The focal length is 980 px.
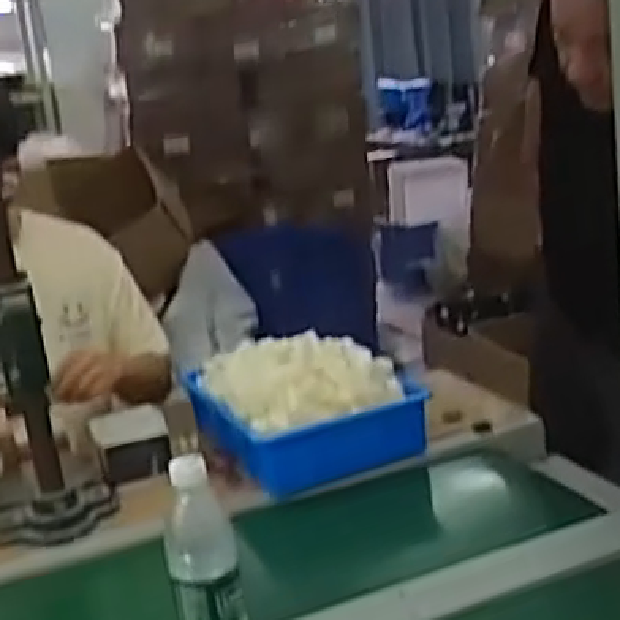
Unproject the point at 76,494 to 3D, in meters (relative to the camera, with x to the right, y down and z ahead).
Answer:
(-0.314, 0.250, 1.362)

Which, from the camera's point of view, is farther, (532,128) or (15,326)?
(532,128)

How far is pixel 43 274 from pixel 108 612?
56.4 centimetres

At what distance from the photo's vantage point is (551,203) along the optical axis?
1.667 m

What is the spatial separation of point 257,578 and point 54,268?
63.3 centimetres

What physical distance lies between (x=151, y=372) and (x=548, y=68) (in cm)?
84.0

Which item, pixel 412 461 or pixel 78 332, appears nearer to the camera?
pixel 412 461

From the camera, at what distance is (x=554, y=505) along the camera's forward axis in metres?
1.440

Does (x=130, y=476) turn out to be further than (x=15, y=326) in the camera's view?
Yes

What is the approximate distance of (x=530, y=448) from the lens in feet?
4.996

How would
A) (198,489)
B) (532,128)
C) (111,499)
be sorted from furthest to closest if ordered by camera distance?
(532,128) > (111,499) > (198,489)

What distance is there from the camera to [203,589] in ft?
3.015

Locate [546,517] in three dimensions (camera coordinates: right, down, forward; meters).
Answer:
(0.351, 0.309, 1.425)

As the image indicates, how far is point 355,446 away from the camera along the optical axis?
1.390 m

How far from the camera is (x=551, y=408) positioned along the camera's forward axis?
185.1cm

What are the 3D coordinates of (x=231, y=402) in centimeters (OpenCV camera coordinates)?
(-11.4, 13.7, 146.3)

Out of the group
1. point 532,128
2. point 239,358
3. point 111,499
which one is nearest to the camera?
point 111,499

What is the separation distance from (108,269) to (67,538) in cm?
59.8

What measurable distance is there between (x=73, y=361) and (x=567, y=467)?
0.770 metres

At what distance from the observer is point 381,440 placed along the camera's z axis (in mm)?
1403

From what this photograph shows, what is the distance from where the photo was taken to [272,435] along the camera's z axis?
1.349 metres

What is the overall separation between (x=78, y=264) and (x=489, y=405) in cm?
74.0

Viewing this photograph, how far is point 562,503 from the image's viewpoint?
1425mm
